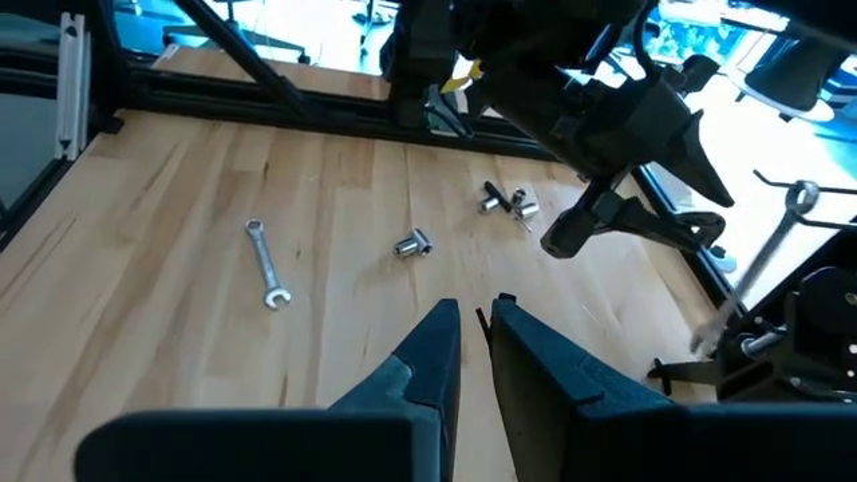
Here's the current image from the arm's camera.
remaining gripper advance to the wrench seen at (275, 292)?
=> 25.6cm.
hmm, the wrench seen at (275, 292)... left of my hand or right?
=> Left.
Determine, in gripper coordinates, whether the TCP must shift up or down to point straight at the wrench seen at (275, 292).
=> Down.
